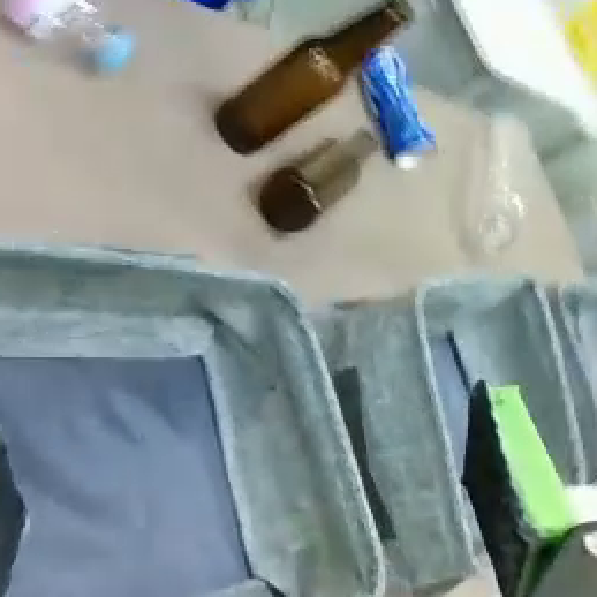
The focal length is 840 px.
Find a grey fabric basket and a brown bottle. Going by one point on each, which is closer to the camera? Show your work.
Grey fabric basket: pixel (157, 393), depth ≈ 52.4 cm
Brown bottle: pixel (305, 79), depth ≈ 65.3 cm
Compare the depths: 52.4 < 65.3
Closer: grey fabric basket
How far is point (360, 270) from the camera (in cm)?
76.3
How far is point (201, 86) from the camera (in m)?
0.724
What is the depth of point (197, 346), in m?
0.563
